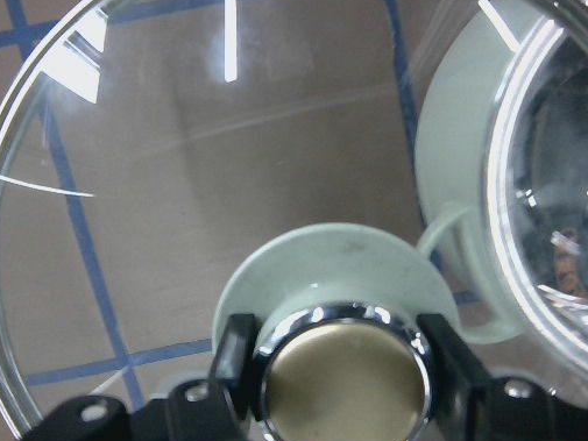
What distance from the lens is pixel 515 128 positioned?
238 mm

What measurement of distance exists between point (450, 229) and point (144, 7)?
0.785 ft

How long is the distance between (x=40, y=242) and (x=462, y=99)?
297mm

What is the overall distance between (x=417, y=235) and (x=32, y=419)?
271 millimetres

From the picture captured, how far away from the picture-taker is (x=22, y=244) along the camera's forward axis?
0.39 meters

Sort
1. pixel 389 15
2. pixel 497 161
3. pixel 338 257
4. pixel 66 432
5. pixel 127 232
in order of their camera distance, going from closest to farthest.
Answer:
pixel 66 432 < pixel 338 257 < pixel 497 161 < pixel 389 15 < pixel 127 232

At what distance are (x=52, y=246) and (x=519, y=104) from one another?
1.035ft

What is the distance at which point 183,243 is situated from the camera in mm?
387

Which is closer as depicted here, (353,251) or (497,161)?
(353,251)

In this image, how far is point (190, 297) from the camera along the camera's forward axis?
1.298 feet

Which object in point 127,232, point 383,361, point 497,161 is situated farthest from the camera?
point 127,232

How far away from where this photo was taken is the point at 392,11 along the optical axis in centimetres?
35.4

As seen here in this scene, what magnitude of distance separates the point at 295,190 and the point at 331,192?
2.5 cm

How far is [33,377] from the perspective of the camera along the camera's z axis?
1.340 ft

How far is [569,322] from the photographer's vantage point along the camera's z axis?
0.26 m

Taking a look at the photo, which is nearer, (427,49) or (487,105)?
(487,105)

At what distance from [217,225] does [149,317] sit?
0.281 feet

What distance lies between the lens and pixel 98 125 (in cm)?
36.8

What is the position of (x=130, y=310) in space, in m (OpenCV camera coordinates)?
(-0.118, 0.065, 0.397)

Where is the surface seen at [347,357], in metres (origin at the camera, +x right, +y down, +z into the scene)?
(0.012, 0.031, 0.123)

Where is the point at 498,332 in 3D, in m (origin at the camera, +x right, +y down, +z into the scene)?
(0.102, 0.056, 0.272)

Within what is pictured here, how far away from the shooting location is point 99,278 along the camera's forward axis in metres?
0.39

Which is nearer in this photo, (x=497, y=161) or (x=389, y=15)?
(x=497, y=161)
